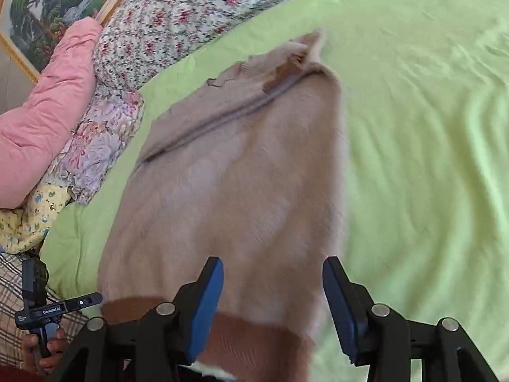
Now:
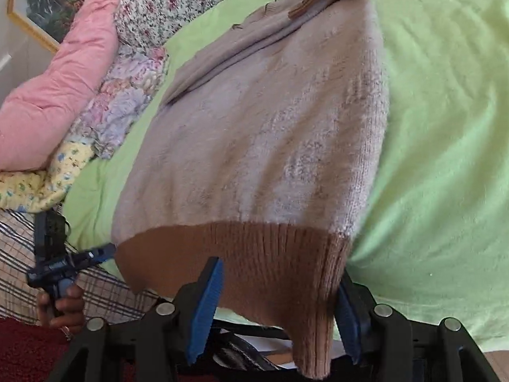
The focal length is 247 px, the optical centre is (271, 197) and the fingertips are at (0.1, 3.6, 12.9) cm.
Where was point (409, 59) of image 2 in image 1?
[370, 177]
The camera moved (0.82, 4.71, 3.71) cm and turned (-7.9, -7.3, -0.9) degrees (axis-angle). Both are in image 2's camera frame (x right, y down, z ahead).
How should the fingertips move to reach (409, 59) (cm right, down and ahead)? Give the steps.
In image 1: (370, 177)
Lens distortion: too large to triangulate
Depth by eye ≈ 11.2 cm
Right of the camera ≈ 8.1 cm
Down from the camera ≈ -8.1 cm
From the fingertips = (right, down, depth) - fingertips = (8.1, -8.1, 11.2) - (0.1, 3.6, 12.9) = (8.0, -11.7, -1.7) cm
Would closing now pinch that exact spot? no
